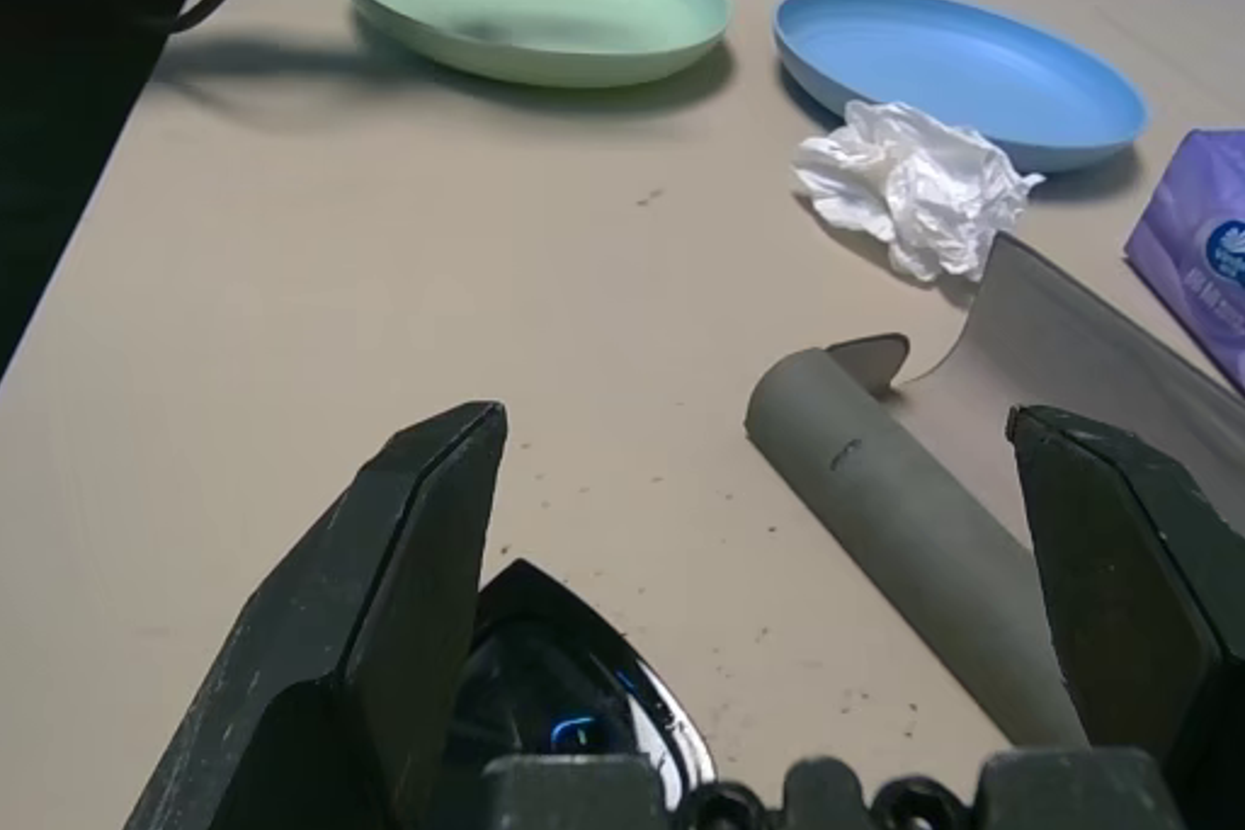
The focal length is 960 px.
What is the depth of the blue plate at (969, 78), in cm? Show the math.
Physical span ≈ 18.7 cm
Edges: (774, 19), (1139, 130)
Apparent span = √((1139 − 774)² + (130 − 19)²) = 382 px
Distance from the camera = focal length × physical span ÷ apparent span = 960 × 18.7 ÷ 382 = 47.0 cm
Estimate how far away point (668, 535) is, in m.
0.23
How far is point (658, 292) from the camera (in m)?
0.31
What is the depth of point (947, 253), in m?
0.34
